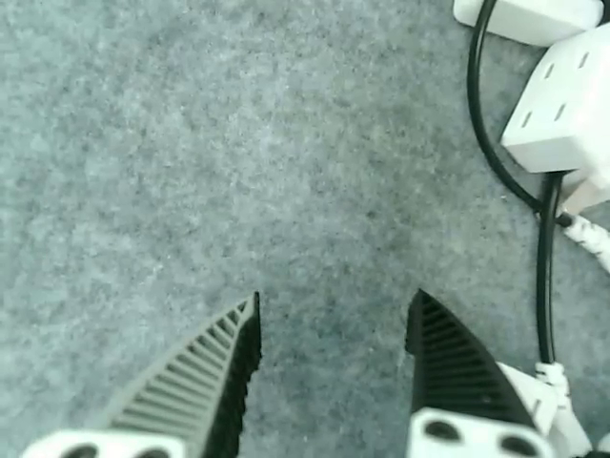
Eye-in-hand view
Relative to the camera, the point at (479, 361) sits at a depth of 3.3in.
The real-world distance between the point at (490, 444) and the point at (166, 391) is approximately 2.4in.
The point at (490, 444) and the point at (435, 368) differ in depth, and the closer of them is the point at (490, 444).
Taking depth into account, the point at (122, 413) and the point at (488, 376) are 2.7in apart.
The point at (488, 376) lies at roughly 3.1in from the camera.
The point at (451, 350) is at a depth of 3.5in.
